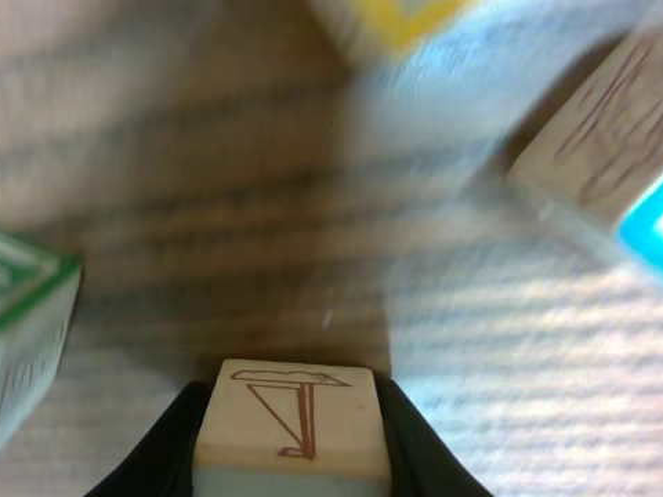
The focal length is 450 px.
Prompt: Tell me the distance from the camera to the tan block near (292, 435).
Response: 75 millimeters

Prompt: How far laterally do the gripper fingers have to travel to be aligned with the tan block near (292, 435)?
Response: Right by 3 millimeters

